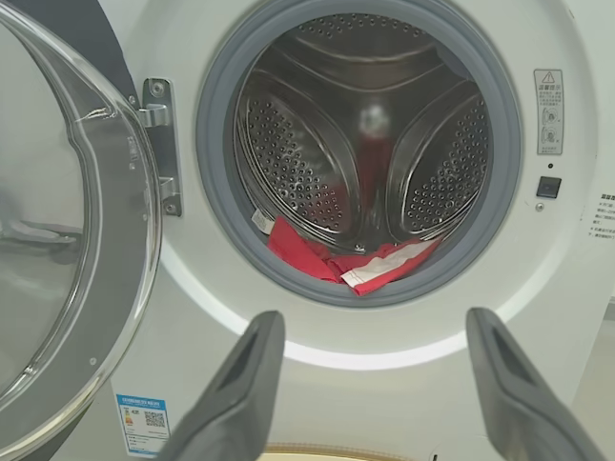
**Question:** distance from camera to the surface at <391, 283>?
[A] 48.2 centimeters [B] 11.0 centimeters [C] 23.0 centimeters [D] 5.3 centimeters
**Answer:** A

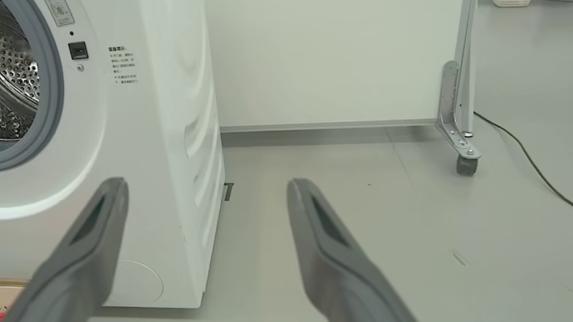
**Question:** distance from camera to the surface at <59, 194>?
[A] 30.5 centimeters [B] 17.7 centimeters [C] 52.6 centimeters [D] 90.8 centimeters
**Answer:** C

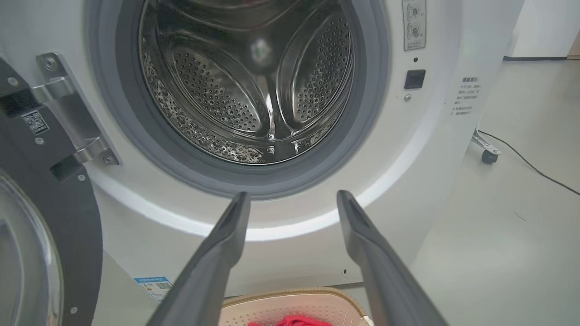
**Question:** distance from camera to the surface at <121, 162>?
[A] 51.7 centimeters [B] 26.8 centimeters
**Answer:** B

